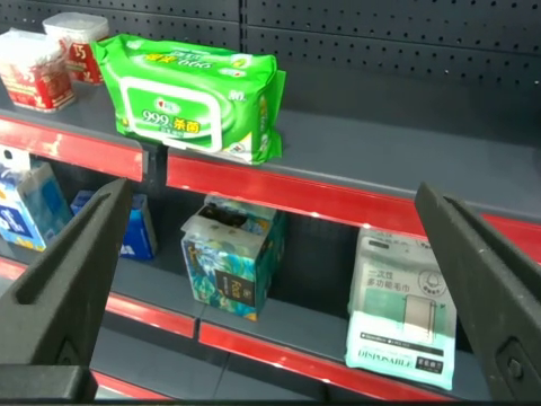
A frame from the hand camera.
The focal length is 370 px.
Looking at this photo, would you say the surface at (x=445, y=118) is nearer to the camera than the teal box seen at (x=232, y=265)?
=> Yep
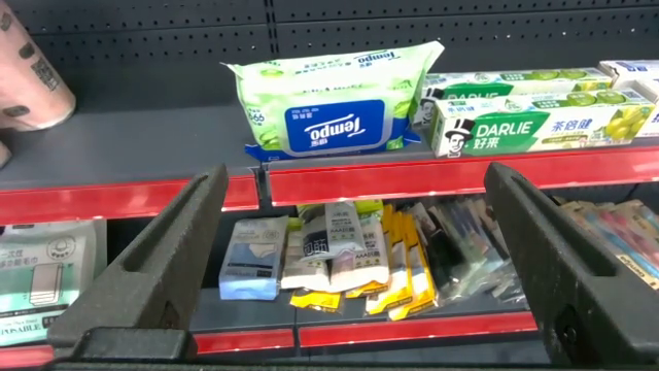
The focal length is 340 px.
Looking at this photo, would you say the surface at (x=353, y=330) is nearer to the camera than the surface at (x=480, y=18)?
=> Nope
